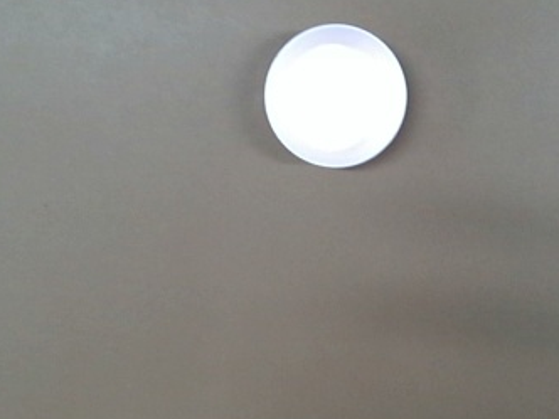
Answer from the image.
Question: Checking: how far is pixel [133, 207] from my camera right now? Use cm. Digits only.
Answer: 62.3

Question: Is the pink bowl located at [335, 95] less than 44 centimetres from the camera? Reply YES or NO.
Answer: NO

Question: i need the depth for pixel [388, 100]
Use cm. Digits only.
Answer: 57.7

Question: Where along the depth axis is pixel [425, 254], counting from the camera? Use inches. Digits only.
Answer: 24.2

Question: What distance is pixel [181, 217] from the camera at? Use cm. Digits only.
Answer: 62.2

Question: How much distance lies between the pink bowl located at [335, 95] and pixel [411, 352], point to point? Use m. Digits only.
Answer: 0.258

